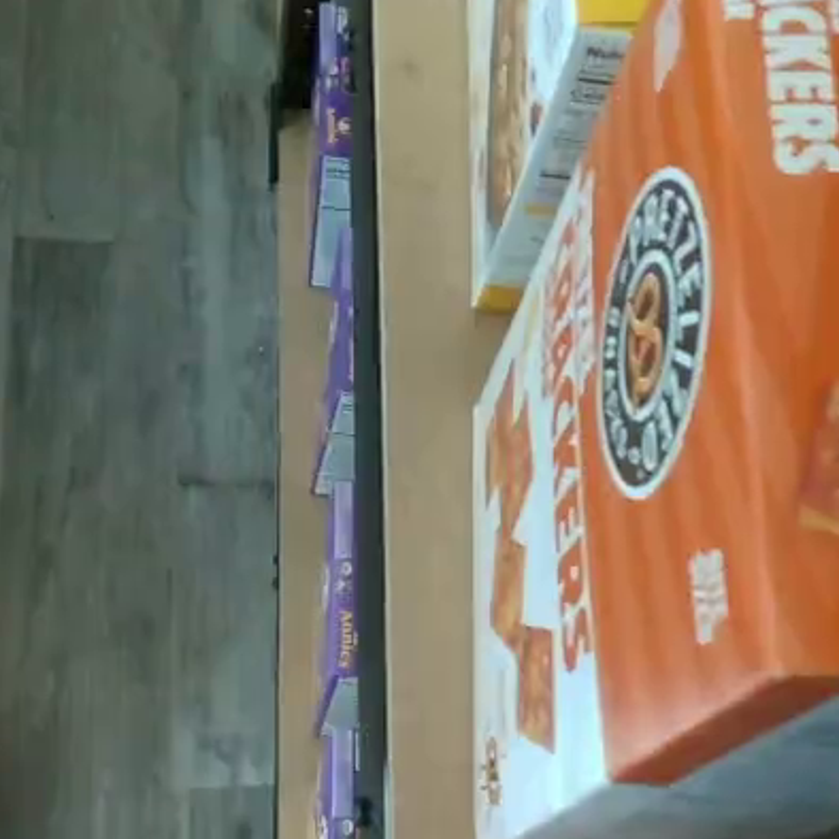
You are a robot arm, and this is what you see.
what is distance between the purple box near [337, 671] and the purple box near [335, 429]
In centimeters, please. ~20.5 centimeters
